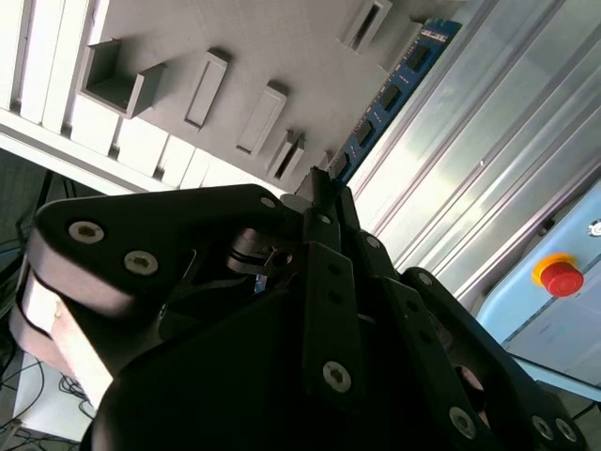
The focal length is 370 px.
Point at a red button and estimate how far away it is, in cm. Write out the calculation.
Location: (562, 279)
Edge pixels: (548, 291), (575, 268)
Span in the image = √((575 - 548)² + (291 - 268)²) = 35 px
Real span ≈ 2.8 cm
Distance from the camera = focal length × real span / span in the image = 370 × 2.8 / 35 = 29.6 cm
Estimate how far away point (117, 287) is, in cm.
6.8
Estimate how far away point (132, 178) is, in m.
0.325
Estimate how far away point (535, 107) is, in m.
0.286
